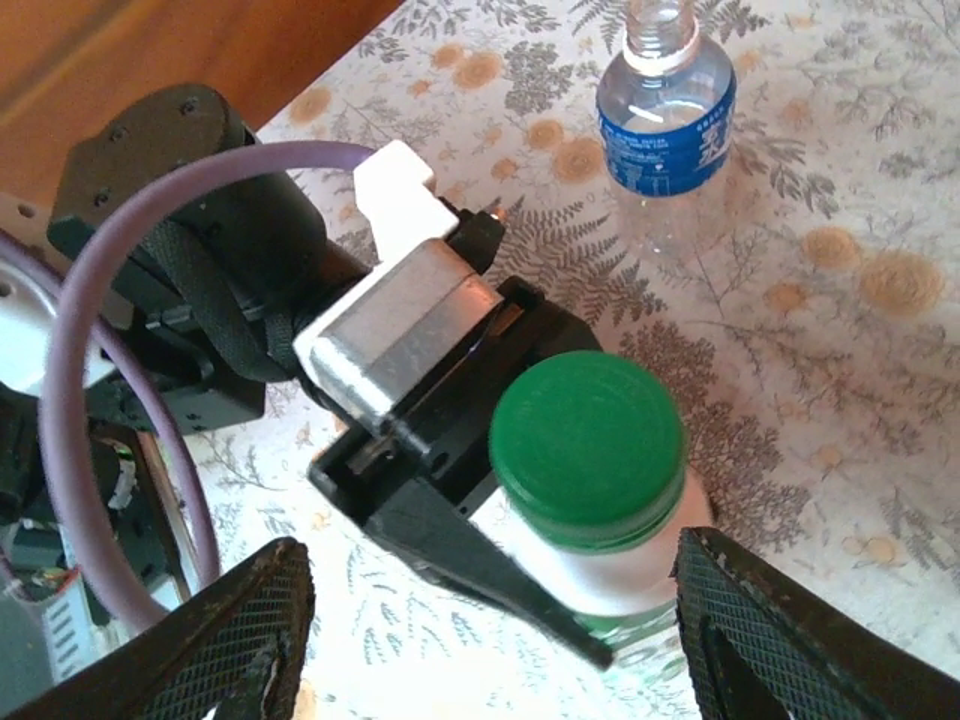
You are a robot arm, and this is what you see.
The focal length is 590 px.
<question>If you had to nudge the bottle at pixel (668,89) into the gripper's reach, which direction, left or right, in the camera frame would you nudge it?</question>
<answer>left</answer>
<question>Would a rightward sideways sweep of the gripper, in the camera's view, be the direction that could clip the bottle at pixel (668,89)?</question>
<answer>yes</answer>
